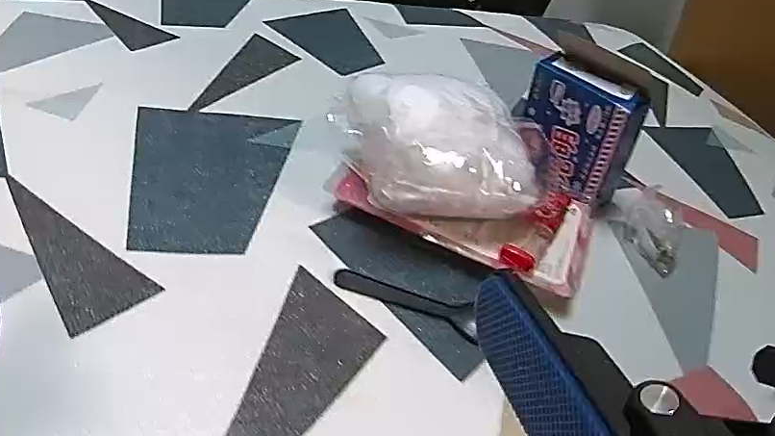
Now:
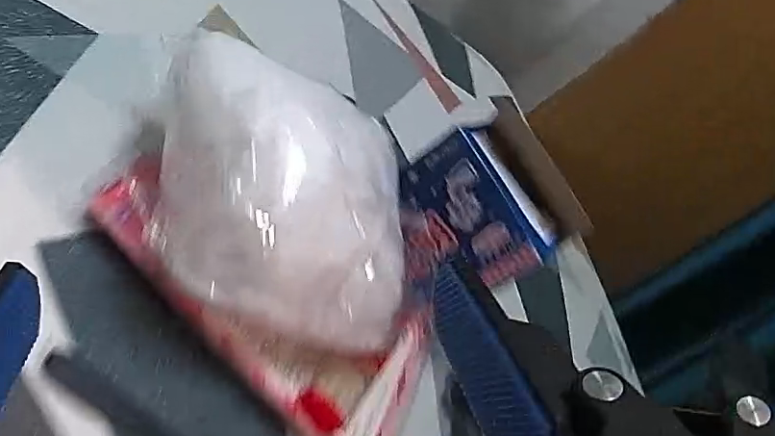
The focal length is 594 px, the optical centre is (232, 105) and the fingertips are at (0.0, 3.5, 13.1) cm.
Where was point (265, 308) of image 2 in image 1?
[439, 191]
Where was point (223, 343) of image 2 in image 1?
[439, 239]
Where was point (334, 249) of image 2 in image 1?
[465, 148]
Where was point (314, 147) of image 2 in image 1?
[426, 100]
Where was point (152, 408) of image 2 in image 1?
[408, 289]
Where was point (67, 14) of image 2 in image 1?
[278, 117]
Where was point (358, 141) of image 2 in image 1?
[460, 91]
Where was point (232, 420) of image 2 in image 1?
[465, 286]
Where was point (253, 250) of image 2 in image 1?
[417, 164]
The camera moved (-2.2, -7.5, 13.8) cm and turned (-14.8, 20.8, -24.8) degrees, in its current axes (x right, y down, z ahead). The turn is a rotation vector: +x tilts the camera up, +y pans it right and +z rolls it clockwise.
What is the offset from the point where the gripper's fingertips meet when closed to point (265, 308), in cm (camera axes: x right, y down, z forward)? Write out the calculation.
Match in image 1: (439, 191)
Lens distortion: small
Without the rotation = (439, 191) rotated by (14.8, -20.8, 24.8) degrees = (200, 68)
Disparity in y = 68 - 308 = -240 px
Pixels from centre = 68 - 105 = -37 px
Depth = (focal length × move down - pixels from centre × move ahead) / disparity = (594 × (-7.5) - (-37) × 13.8) / (-240) = (-4455 - (-510.6)) / (-240) = -3944.4 / (-240) = 16.4 cm
Right of the camera ≈ 1.0 cm
Down from the camera ≈ 5.9 cm
From the fingertips = (right, down, depth) - fingertips = (1.0, 5.9, 16.4) - (0.0, 3.5, 13.1) = (1.0, 2.4, 3.3) cm
Would the fingertips close on that exact spot? no
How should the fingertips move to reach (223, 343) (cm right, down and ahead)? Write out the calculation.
Match in image 1: (439, 239)
Lens distortion: small
Without the rotation = (439, 239) rotated by (14.8, -20.8, 24.8) degrees = (181, 108)
Disparity in y = 108 - 343 = -235 px
Pixels from centre = 108 - 105 = 3 px
Depth = (focal length × move down - pixels from centre × move ahead) / disparity = (594 × (-7.5) - 3 × 13.8) / (-235) = (-4455 - 41.4) / (-235) = -4496.4 / (-235) = 19.1 cm
Right of the camera ≈ -0.3 cm
Down from the camera ≈ 8.1 cm
From the fingertips = (right, down, depth) - fingertips = (-0.3, 8.1, 19.1) - (0.0, 3.5, 13.1) = (-0.3, 4.6, 6.0) cm
Would the fingertips close on that exact spot? no
